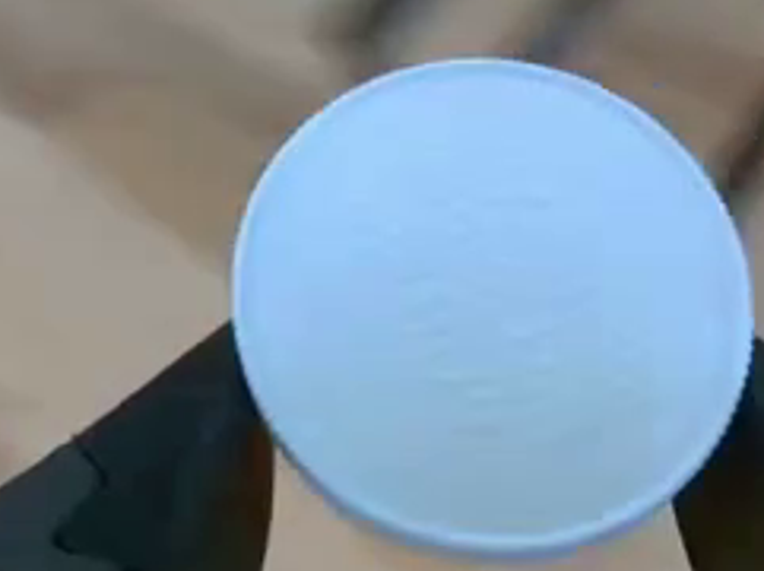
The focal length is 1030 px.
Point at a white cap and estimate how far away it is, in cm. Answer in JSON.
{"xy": [492, 277], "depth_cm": 9.1}
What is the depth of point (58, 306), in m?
0.373
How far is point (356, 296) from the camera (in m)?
0.091
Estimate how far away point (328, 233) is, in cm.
9.3
